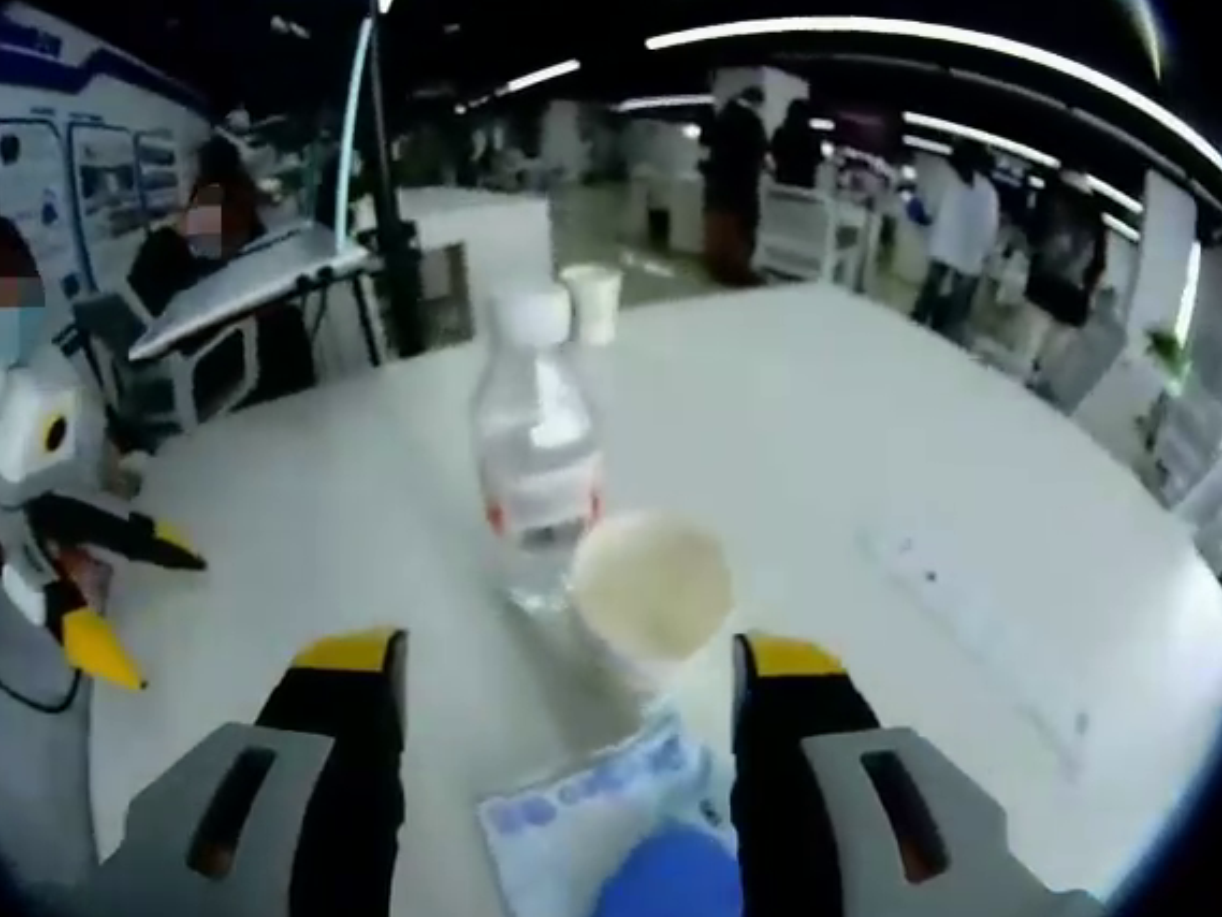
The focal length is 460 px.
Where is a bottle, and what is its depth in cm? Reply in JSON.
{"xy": [537, 454], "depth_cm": 17.5}
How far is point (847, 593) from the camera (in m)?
0.24
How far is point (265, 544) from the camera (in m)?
0.28
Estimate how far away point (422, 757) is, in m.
0.17
